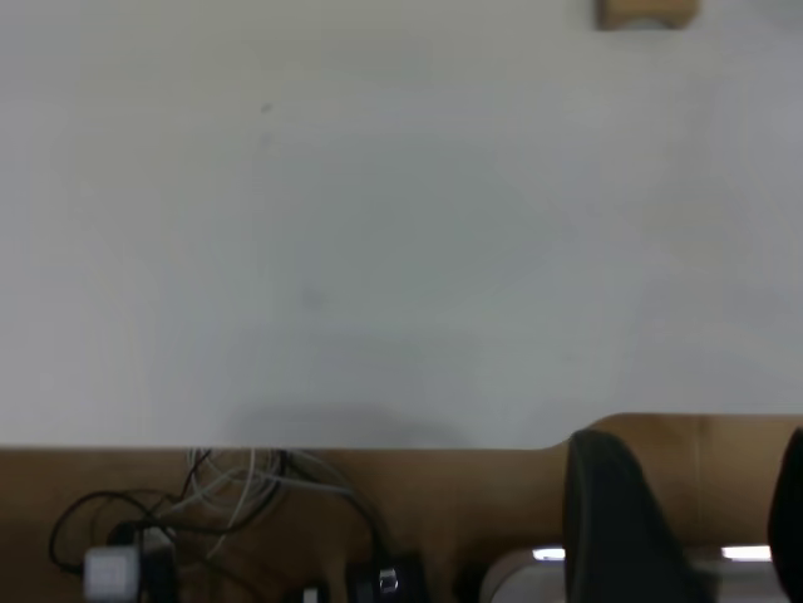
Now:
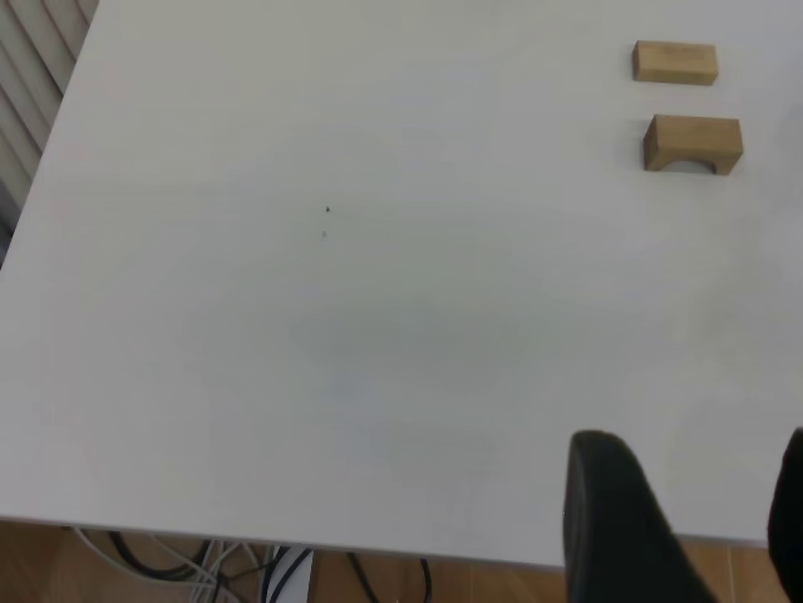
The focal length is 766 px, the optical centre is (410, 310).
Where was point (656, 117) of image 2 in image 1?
out of view
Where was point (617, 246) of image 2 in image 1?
[569, 125]
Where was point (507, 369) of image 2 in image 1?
[460, 270]
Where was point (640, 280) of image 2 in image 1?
[591, 162]
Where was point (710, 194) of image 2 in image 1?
[666, 53]
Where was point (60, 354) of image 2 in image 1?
[16, 289]
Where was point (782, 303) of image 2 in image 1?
[731, 176]
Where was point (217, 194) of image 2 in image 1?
[143, 94]
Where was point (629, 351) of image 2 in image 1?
[578, 240]
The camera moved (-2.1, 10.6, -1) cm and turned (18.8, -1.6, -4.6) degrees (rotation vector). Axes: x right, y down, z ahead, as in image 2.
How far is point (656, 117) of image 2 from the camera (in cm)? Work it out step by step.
In image 1: out of view, so can't triangulate
Estimated depth ~ 57.7 cm
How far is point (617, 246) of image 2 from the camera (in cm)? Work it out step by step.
In image 1: (569, 125)
Lens distortion: small
Corrected for the turn = (569, 125) rotated by (-18.8, 1.6, 4.6) degrees = (592, 393)
Parallax in y = 393 - 246 = 147 px
Pixels from centre = 393 - 310 = 83 px
Depth = (focal length * move down - pixels from centre * move ahead) / parallax = (766 * 10.6 - 83 * (-1)) / 147 = (8119.6 - (-83)) / 147 = 8202.6 / 147 = 55.8 cm
